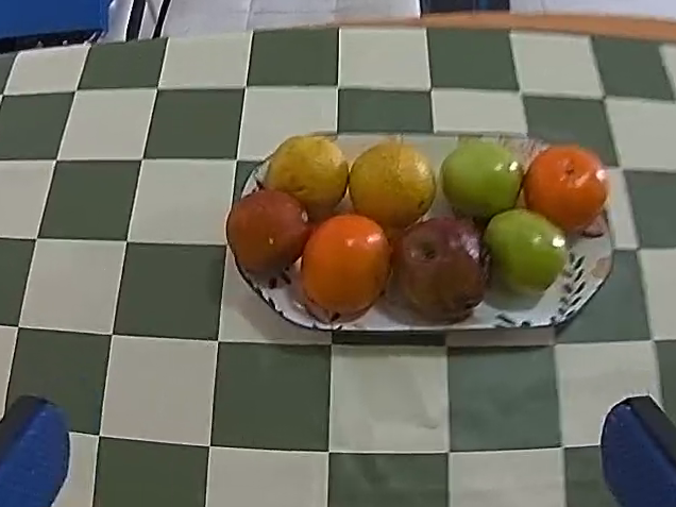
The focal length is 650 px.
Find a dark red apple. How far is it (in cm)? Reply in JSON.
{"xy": [441, 267], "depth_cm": 40.0}
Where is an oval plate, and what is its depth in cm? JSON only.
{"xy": [589, 252], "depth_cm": 45.3}
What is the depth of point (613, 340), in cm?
43.8
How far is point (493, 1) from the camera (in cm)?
145.1
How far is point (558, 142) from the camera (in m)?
0.522
